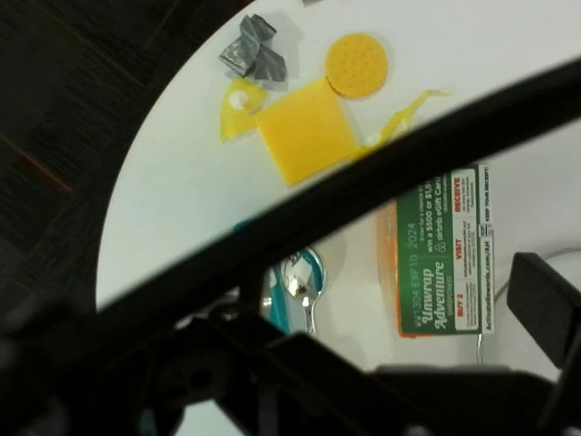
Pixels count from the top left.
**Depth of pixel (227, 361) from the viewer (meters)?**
About 0.110 m

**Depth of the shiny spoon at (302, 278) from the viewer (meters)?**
About 0.347 m

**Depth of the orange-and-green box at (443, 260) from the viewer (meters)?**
About 0.231 m

